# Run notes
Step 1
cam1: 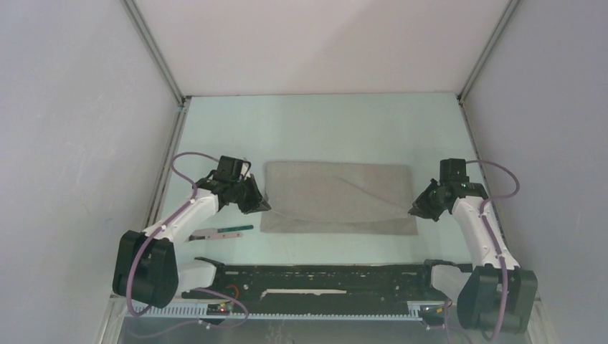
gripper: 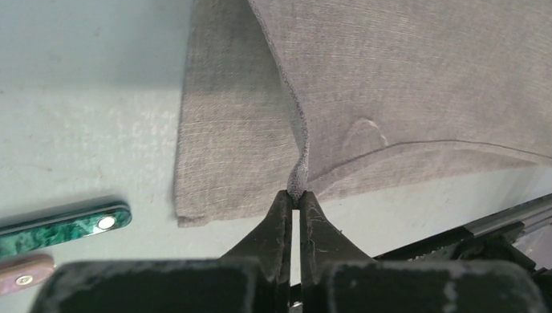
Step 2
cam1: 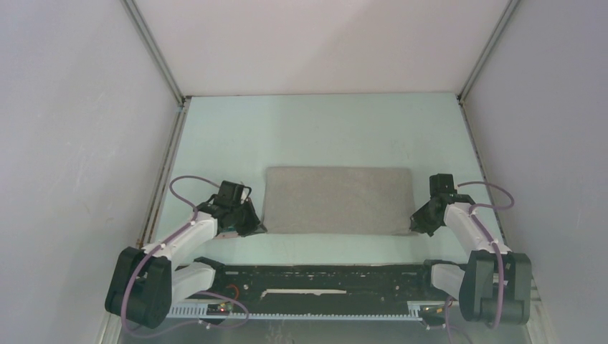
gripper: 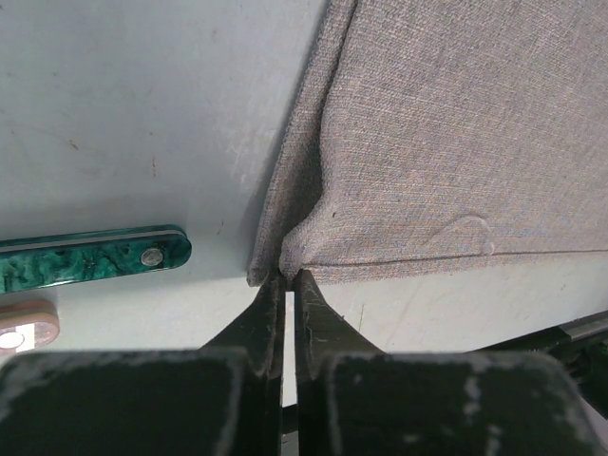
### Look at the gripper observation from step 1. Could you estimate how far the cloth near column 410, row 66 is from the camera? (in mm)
228

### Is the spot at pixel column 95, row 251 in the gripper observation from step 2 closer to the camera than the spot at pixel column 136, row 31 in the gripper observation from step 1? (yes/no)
Yes

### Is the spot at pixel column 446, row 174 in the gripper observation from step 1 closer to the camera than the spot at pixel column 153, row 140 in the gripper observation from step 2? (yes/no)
No

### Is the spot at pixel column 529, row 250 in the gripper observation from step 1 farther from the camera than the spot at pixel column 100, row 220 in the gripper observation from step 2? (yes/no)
Yes

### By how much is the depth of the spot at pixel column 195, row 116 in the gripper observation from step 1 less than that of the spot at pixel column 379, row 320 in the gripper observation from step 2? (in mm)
43

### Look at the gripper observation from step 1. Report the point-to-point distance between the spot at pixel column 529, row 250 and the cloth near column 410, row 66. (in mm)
737

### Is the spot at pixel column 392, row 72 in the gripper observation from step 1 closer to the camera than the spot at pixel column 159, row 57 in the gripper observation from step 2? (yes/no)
No

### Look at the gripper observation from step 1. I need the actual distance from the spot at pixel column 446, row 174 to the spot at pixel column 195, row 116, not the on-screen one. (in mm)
271

